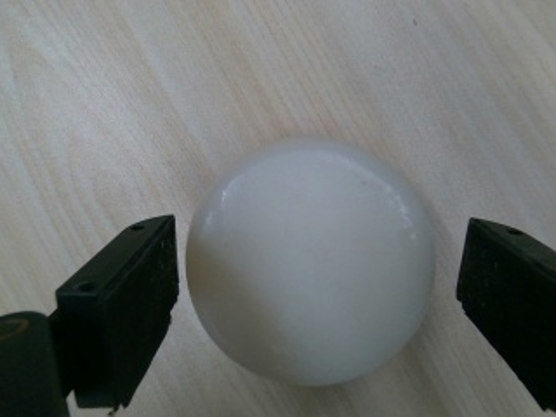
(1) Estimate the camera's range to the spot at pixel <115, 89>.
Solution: I'd estimate 0.127 m.
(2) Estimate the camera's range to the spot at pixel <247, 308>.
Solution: I'd estimate 0.094 m.
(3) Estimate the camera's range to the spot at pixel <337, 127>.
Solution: I'd estimate 0.126 m.
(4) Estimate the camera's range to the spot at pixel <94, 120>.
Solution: I'd estimate 0.127 m.
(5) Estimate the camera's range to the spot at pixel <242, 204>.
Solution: I'd estimate 0.092 m.
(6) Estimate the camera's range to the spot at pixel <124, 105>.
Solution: I'd estimate 0.127 m.
